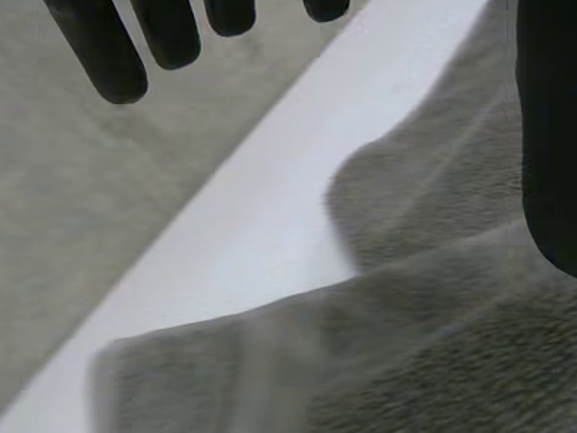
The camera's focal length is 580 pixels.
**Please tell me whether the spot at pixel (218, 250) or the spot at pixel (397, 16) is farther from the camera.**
The spot at pixel (397, 16)

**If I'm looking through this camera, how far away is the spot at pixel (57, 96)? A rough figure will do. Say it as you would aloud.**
Fifty-seven centimetres

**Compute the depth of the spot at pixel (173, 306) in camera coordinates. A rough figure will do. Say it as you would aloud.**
Forty-six centimetres

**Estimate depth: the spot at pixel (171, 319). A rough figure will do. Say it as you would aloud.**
Forty-five centimetres

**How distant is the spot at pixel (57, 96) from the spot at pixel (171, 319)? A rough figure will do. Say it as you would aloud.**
Twenty-seven centimetres

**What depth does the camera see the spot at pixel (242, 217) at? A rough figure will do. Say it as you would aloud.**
Fifty centimetres

